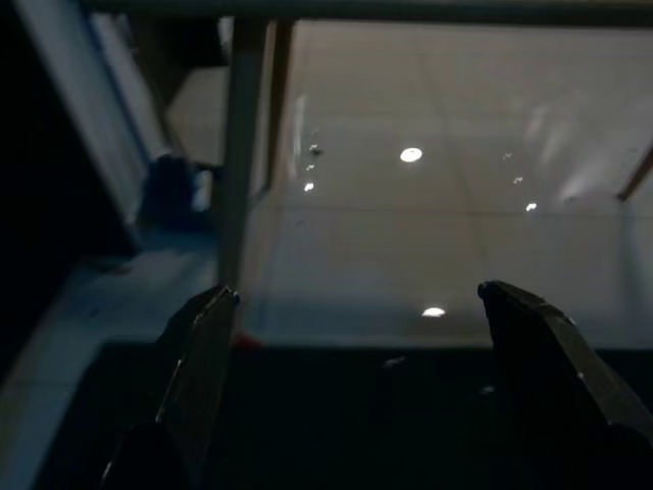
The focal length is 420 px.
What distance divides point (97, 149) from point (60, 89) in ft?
0.477

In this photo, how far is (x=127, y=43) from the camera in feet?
3.373

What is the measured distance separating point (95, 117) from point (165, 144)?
0.363 m

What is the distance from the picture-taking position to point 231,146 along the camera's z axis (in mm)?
591

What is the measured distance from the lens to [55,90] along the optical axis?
0.805 metres

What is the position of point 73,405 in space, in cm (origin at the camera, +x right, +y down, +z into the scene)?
(-52.0, 32.5, 84.6)

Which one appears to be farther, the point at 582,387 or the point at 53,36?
the point at 53,36

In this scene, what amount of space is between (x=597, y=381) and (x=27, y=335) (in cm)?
113.4

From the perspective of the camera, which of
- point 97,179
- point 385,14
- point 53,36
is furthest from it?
point 97,179

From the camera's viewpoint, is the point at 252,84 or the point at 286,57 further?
the point at 286,57

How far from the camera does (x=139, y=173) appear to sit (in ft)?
3.669

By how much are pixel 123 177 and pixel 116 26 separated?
34.7 cm

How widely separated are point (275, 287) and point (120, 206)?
42.5cm

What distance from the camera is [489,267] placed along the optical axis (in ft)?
3.640

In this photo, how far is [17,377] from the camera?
0.885m

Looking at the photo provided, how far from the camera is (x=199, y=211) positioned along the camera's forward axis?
1098mm

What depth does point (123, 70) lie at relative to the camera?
102.0 centimetres

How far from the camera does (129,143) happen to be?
1.061 meters

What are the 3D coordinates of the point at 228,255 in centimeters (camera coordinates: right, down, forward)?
(-17.4, 1.9, 71.0)

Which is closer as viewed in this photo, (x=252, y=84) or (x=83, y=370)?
(x=252, y=84)

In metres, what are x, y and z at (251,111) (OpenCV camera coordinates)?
(-0.105, -0.174, 0.552)

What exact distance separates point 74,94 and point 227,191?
481 millimetres

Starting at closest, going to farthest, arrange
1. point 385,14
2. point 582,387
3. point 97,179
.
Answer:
point 582,387
point 385,14
point 97,179
